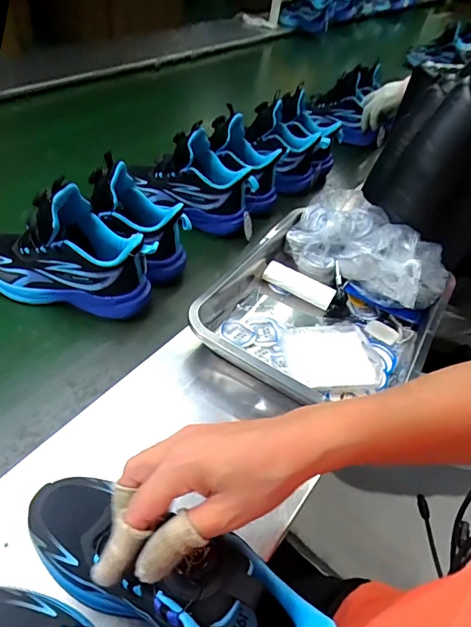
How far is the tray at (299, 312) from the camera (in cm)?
55.3
